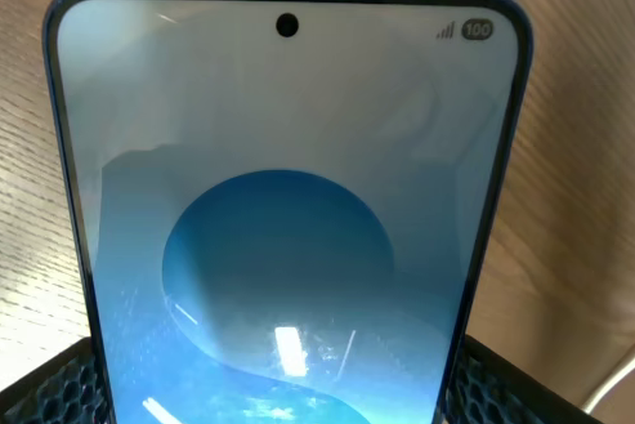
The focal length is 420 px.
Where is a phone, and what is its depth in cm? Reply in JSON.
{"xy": [285, 117], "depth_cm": 6.8}
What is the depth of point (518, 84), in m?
0.066
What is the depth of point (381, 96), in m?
0.067
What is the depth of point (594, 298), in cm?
40.3
